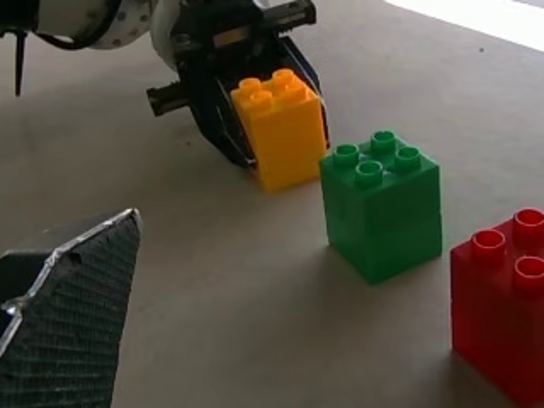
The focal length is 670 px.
(1) What's the as-the-crow-flies distance from the spot at pixel (296, 11) to the spot at pixel (143, 386)? In metres, please.
Solution: 0.204 meters
(2) Based on this photo, what's the distance between the spot at pixel (488, 184) and the spot at pixel (5, 17)? In metres, please.
Solution: 0.277 meters
(3) Taking depth into account, what's the distance between the spot at pixel (398, 24) and the spot at pixel (39, 388)? In metres, please.
Solution: 0.420 meters
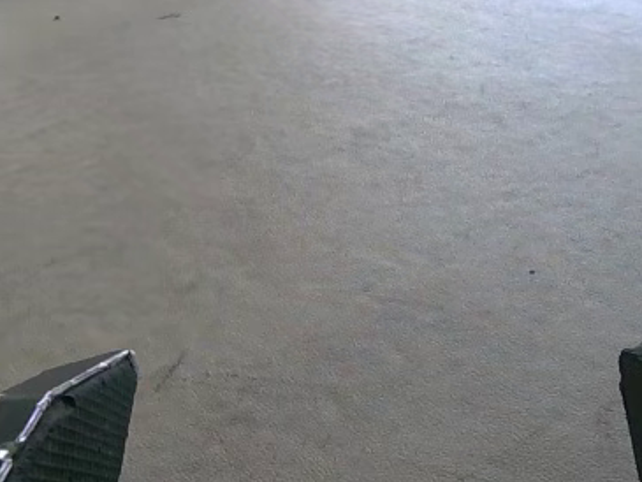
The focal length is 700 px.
(4) What's the as-the-crow-flies distance from the spot at pixel (459, 76) to the spot at pixel (532, 389)? In metres, please.
Solution: 0.125 meters
(5) Based on this photo, what's the distance between the spot at pixel (444, 328) and the spot at pixel (561, 21)? In metres, please.
Solution: 0.155 meters
(6) Taking depth into account, what's the distance between the spot at pixel (326, 377) and the spot at pixel (143, 190)? In metres, please.
Solution: 0.085 meters
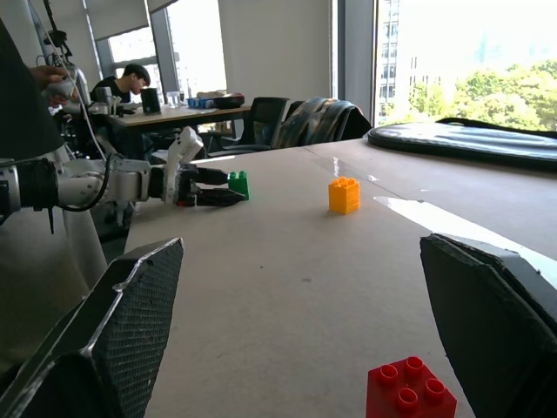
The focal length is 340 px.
(7) What's the as-the-crow-flies distance from the spot at pixel (215, 300) to the spot at pixel (454, 249)? In metres, please.
Solution: 0.264 meters
(8) Based on this photo, what's the distance between the spot at pixel (203, 299) and the spot at pixel (251, 229)? In metres, please.
Solution: 0.147 meters
(9) Taking depth into account, what's the distance between the spot at pixel (281, 346) and the spot at pixel (501, 266)? In metres, please.
Solution: 0.212 meters
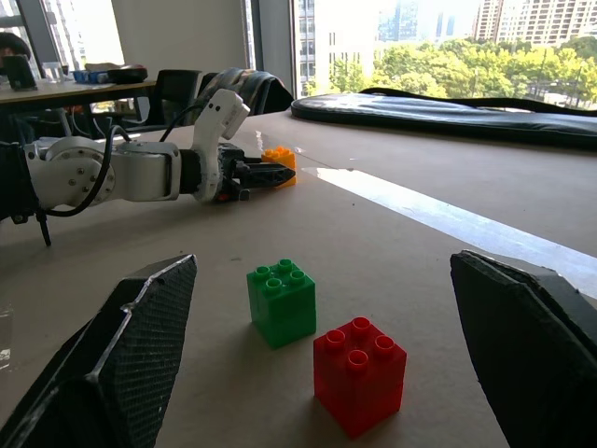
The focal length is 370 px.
(10) What's the as-the-crow-flies distance from the spot at pixel (390, 91) to the spot at pixel (444, 151)? In metres, please.
Solution: 0.309 meters
(11) Based on this photo, what's the distance between the spot at pixel (80, 350) and the spot at pixel (212, 203)? In metres, please.
Solution: 0.367 meters
(12) Taking depth into account, what's the distance between the spot at pixel (550, 343) and the spot at pixel (230, 84)? In metres, please.
Solution: 1.152 meters
